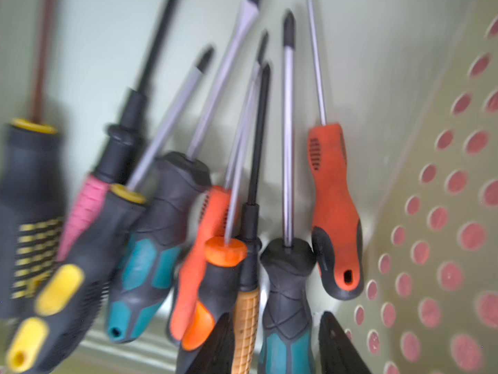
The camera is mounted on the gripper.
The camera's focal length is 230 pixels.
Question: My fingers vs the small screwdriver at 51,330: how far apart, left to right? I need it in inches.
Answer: 3.7 inches left or so.

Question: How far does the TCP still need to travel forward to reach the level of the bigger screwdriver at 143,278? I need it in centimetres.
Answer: 1.9 centimetres forward.

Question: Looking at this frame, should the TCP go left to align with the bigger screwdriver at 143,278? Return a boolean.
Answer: true

